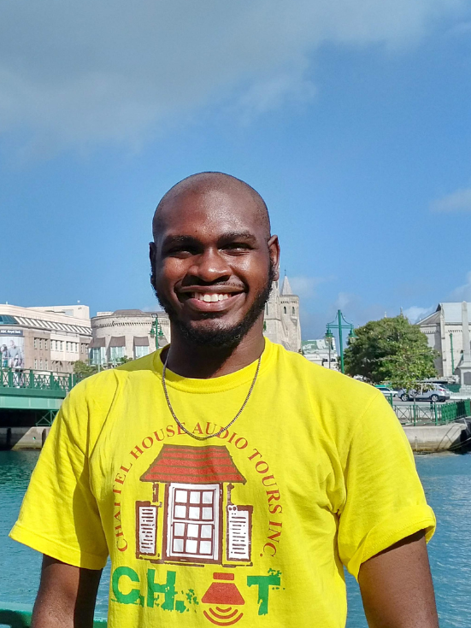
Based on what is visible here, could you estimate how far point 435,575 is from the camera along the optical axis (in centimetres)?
1332

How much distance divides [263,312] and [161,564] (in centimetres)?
80

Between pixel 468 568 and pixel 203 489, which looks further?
pixel 468 568

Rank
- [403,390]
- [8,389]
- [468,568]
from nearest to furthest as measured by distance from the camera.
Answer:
[468,568], [8,389], [403,390]

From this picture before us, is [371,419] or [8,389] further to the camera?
[8,389]

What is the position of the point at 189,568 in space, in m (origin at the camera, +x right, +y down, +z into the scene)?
(-0.12, 0.65, 1.84)

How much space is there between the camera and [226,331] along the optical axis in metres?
2.03

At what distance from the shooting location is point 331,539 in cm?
186

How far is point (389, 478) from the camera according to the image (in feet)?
5.86

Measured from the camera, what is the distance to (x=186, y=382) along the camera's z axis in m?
2.02

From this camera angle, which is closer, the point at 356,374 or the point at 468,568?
the point at 468,568

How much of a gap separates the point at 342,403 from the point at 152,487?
1.78 feet

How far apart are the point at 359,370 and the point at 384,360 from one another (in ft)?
22.0

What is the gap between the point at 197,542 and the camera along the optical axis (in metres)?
1.86

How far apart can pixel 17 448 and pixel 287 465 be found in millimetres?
44356

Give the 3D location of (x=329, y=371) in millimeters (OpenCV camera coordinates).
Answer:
(256, 156, 1969)

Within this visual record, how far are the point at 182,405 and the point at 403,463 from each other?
603mm

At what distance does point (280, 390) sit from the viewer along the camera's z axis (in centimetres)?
194

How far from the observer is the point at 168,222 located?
6.78 feet

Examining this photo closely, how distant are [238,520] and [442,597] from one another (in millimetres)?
11498

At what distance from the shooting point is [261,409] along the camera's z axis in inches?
75.4

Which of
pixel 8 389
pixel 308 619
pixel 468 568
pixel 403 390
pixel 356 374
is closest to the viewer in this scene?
pixel 308 619

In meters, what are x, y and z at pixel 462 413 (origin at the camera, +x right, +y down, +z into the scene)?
(13.01, 5.70, 41.54)
